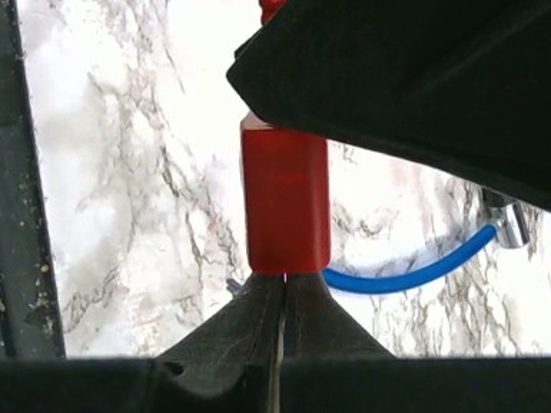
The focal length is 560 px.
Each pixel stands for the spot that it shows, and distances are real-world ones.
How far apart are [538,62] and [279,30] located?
42 mm

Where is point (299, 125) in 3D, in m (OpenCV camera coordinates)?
(0.005, -0.015, 0.102)

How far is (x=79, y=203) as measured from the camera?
0.31m

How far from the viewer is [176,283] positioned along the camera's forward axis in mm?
338

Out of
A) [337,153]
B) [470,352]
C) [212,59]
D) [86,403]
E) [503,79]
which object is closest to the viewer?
[86,403]

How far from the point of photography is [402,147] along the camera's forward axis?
3.56 inches

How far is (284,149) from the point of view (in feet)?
0.36

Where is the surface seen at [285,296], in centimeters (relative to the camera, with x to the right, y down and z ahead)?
(0.2, 1.8, 11.1)

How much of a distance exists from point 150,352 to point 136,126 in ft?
0.43

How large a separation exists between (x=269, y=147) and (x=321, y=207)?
0.02 m

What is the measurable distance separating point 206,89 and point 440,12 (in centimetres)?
27.2

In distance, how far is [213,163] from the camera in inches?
13.45

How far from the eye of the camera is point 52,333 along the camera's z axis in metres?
0.31

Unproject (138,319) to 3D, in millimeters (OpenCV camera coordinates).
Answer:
(-78, 64, 329)

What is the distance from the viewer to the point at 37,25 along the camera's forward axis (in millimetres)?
293

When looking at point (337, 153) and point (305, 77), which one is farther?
point (337, 153)

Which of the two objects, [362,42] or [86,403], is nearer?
[86,403]

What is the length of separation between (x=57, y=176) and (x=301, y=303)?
0.771ft

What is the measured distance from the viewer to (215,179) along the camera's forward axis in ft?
1.12

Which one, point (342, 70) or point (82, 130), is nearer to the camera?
point (342, 70)

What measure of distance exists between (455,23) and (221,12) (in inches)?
11.12

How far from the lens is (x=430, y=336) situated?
17.06 inches

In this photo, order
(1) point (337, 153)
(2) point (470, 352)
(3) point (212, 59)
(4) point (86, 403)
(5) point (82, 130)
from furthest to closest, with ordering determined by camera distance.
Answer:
(2) point (470, 352)
(1) point (337, 153)
(3) point (212, 59)
(5) point (82, 130)
(4) point (86, 403)
